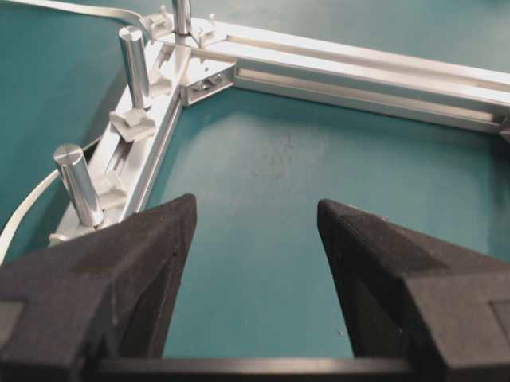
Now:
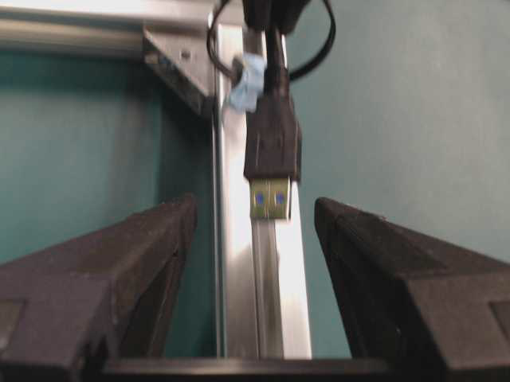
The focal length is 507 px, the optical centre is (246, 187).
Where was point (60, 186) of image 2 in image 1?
[452, 199]
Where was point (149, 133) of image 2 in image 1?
[502, 177]
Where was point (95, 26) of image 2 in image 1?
[477, 106]
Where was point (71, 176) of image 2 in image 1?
[457, 194]
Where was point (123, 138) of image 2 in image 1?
[486, 177]
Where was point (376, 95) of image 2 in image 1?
out of view
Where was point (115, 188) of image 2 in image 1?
[486, 206]
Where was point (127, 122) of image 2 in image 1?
[487, 168]
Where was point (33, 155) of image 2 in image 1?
[433, 178]
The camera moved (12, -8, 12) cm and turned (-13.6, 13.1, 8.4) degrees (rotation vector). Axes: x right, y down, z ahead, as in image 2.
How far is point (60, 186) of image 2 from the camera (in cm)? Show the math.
Same point in image 1: (452, 199)
Lens distortion: small
Without the rotation = (452, 199) rotated by (13.6, -13.1, -8.4) degrees = (321, 59)
Disparity in x = 321 - 60 = 261 px
Pixels from centre = 321 - 246 = 75 px
Depth = (focal length * move right - pixels from centre * move ahead) / disparity = (507 * 12 - 75 * 12) / 261 = (6084 - 900) / 261 = 5184 / 261 = 19.9 cm
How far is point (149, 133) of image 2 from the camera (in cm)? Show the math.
Same point in image 1: (502, 177)
Lens distortion: small
Without the rotation = (502, 177) rotated by (13.6, -13.1, -8.4) degrees = (364, 32)
Disparity in x = 364 - 149 = 215 px
Pixels from centre = 364 - 246 = 118 px
Depth = (focal length * move right - pixels from centre * move ahead) / disparity = (507 * 12 - 118 * 12) / 215 = (6084 - 1416) / 215 = 4668 / 215 = 21.7 cm
